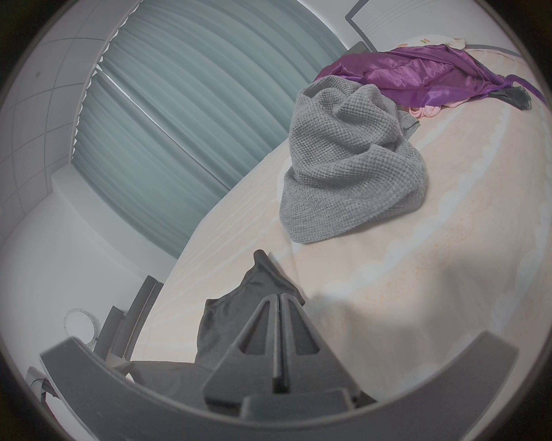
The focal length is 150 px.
**Is point <220, 108> at a shallower depth than point <374, 266>? Answer yes or no.**
No

**What's the z-distance of point <270, 220> from the camera? No need to be exact.**
Its depth is about 10 inches.

**Farther one, point <379, 319> or point <245, 120>?**
Point <245, 120> lies farther out.

**How much further from the lens than point <170, 318> is point <147, 226>? No need to be exact.**
56 inches behind.

**What's the distance between point <379, 319> and point <170, 318>? No need to be exact.**
It's about 18 inches.

